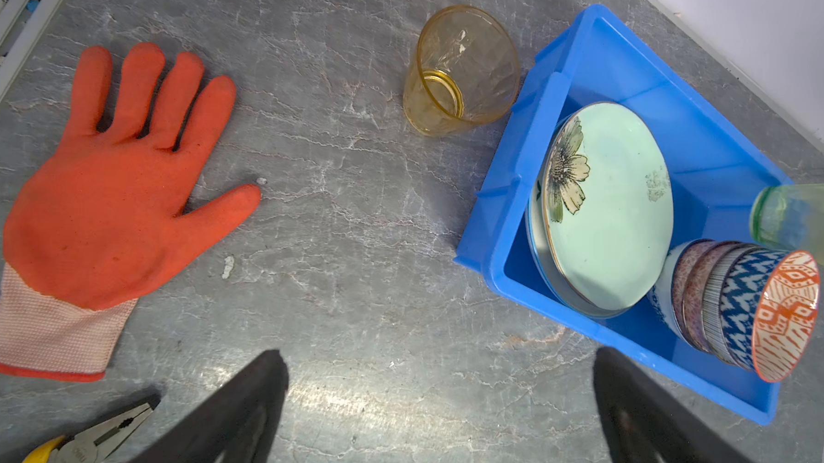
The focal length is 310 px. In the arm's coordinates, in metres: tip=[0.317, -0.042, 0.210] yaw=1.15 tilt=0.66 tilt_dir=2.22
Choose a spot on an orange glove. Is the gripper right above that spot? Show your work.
Orange glove: at (101, 236)
Spot straight below the gripper: (352, 274)
Gap right in the image ≈ -0.171 m
Gap up in the image ≈ 0.035 m
Image right, in the arm's axes = (cos(yaw), sin(yaw)) = (cos(1.15), sin(1.15)) = (0.408, 0.913)
Image up, in the arm's axes = (-sin(yaw), cos(yaw)) = (-0.913, 0.408)
Move = gap right · image right + gap up · image up = -0.171 · (0.408, 0.913) + 0.035 · (-0.913, 0.408) = (-0.102, -0.142) m
Target = tip + move = (0.317, -0.042) + (-0.102, -0.142) = (0.215, -0.184) m
Distance to move = √((-0.102)² + (-0.142)²) = 0.175 m
Lined up (within 0.02 m)? 0.175 ≥ 0.02, so no
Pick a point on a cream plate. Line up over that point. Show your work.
Cream plate: at (606, 194)
Spot straight below the gripper: (352, 274)
Gap right in the image ≈ 0.262 m
Gap up in the image ≈ 0.073 m
Image right, in the arm's axes = (cos(yaw), sin(yaw)) = (cos(1.15), sin(1.15)) = (0.408, 0.913)
Image up, in the arm's axes = (-sin(yaw), cos(yaw)) = (-0.913, 0.408)
Move = gap right · image right + gap up · image up = 0.262 · (0.408, 0.913) + 0.073 · (-0.913, 0.408) = (0.040, 0.269) m
Target = tip + move = (0.317, -0.042) + (0.040, 0.269) = (0.357, 0.227) m
Distance to move = √(0.040² + 0.269²) = 0.272 m
Lined up before moving (within 0.02 m)? 0.272 ≥ 0.02, so no
